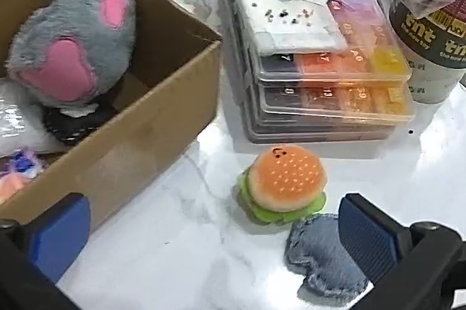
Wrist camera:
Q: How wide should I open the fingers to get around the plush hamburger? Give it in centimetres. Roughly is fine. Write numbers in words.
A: Six centimetres
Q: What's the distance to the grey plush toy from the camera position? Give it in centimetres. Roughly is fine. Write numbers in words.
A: Twenty-nine centimetres
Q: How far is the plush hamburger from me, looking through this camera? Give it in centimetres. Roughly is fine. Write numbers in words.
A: Thirty centimetres
